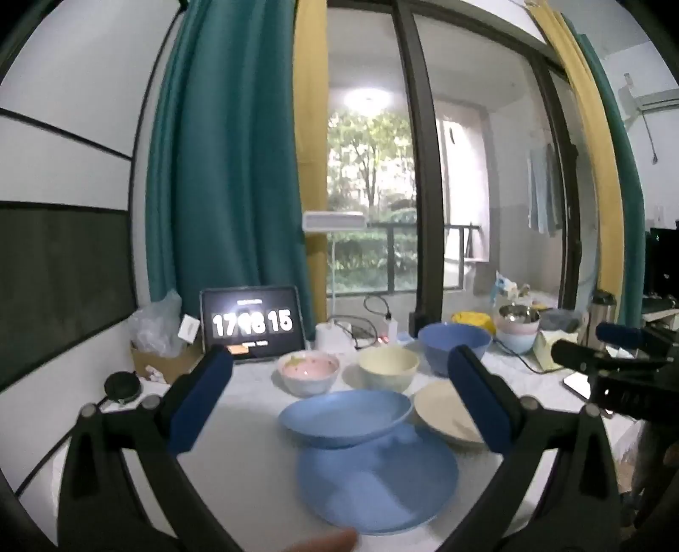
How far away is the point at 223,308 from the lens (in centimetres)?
57.6

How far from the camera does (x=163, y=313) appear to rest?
1.496 ft

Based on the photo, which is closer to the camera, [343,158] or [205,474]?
[205,474]

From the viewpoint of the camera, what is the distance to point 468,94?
0.832 metres

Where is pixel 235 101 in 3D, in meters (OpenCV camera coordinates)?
(-0.270, -0.456, 0.539)

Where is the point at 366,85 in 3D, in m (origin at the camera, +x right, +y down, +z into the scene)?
(0.101, -0.650, 0.725)

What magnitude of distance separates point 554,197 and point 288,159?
4.030 ft

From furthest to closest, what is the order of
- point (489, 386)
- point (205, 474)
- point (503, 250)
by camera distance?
point (503, 250) > point (205, 474) > point (489, 386)

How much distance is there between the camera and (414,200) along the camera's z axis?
2.688ft

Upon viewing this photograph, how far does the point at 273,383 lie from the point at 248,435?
0.161 metres

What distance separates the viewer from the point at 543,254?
0.993 m

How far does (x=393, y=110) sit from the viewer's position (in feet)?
2.474

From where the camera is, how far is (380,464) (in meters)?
0.257

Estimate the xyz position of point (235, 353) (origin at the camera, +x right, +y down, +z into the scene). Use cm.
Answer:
(-23.3, 18.2, 54.6)

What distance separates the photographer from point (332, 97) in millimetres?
713

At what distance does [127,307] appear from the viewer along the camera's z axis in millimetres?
461

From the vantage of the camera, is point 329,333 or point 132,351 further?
point 329,333

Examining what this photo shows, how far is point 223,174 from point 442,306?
805mm

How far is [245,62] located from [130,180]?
17.16 inches

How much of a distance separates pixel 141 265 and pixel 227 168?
1.106ft

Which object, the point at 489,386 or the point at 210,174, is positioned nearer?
the point at 489,386

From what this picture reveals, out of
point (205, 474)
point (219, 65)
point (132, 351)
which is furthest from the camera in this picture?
point (219, 65)

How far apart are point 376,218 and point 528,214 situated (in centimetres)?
81.2
